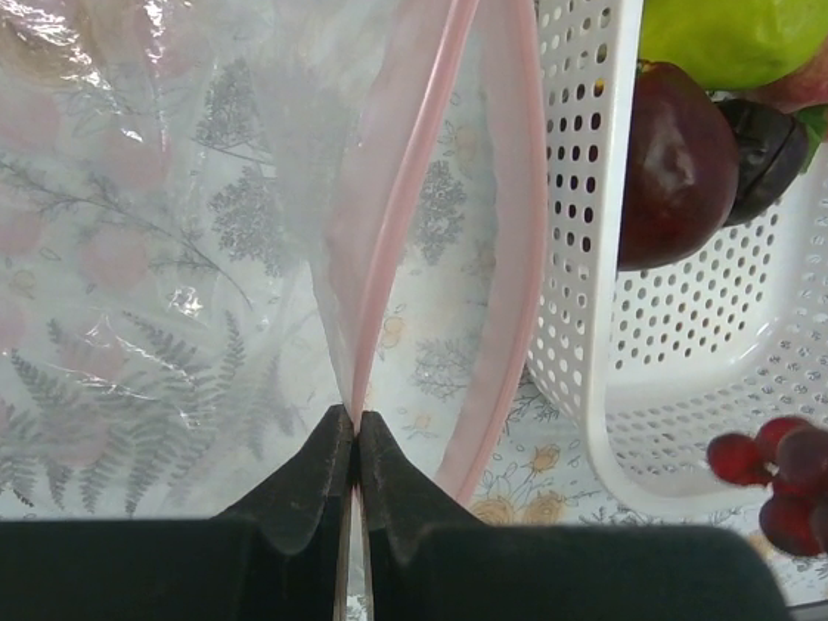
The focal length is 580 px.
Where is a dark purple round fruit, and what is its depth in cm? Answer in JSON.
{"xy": [682, 177], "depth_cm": 22.6}
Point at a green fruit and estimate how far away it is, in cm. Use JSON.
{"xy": [734, 40], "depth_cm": 24.0}
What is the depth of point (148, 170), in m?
0.233
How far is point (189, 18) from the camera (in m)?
0.222
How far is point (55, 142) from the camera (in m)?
0.219
